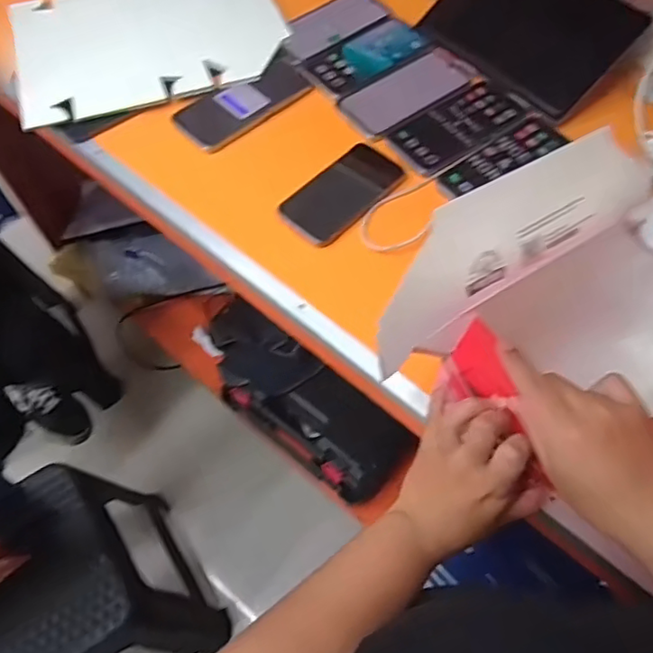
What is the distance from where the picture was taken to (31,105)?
0.708 m

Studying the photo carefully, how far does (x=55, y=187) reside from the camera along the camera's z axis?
1.410 m

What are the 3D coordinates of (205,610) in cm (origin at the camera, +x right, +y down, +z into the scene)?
(-23.0, 53.8, 112.9)

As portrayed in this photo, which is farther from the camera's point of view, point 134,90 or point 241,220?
point 134,90

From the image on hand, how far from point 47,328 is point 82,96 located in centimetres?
67.4

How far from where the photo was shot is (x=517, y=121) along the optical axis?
69.1cm

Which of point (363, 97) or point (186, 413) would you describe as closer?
point (363, 97)

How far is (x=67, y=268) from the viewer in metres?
1.425

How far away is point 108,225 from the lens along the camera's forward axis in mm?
1345

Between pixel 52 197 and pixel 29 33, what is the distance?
66.3 cm

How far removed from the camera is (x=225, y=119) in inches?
27.75

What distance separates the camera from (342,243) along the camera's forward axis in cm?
62.5

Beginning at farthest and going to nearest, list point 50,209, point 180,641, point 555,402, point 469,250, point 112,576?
point 50,209 → point 180,641 → point 112,576 → point 469,250 → point 555,402

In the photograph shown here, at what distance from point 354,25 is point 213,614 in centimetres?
105.9

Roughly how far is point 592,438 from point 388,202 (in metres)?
0.380

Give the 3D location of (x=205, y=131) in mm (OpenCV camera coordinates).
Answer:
(-145, -234, 700)

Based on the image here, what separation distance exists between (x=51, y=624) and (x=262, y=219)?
62.2cm

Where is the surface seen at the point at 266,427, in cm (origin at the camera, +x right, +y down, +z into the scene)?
(-11.7, 19.8, 115.7)

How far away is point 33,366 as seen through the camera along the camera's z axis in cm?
121.5

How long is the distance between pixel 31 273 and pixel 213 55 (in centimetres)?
86.2

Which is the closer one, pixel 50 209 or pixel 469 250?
pixel 469 250

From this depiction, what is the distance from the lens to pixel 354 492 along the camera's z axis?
1.062 metres

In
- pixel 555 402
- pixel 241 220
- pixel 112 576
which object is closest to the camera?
pixel 555 402
